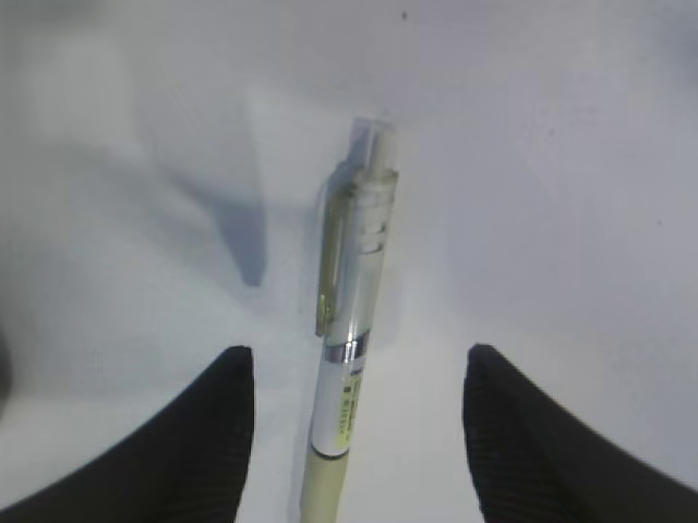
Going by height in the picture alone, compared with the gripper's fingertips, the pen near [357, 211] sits higher.
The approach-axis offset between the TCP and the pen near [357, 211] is 0.017 m.
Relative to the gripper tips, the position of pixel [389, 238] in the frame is higher.
